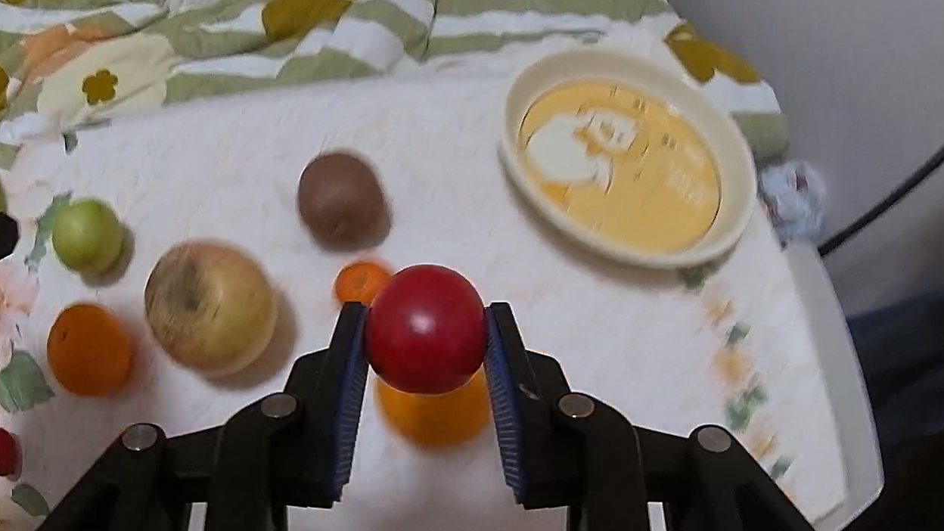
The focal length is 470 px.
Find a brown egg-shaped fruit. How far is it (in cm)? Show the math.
Location: (340, 200)
Opposite edges: (300, 219), (381, 186)
Apparent size = √((381 - 300)² + (219 - 186)²) = 87 px
True size ≈ 5.1 cm
Distance from the camera = focal length · true size / apparent size = 470 · 5.1 / 87 = 27.6 cm
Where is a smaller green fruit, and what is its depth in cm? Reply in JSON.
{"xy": [87, 235], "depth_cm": 24.0}
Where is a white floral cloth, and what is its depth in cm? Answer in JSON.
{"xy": [240, 154], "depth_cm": 32.9}
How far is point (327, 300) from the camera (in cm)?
26.5
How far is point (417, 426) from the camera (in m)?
0.19
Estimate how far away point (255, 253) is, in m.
0.28
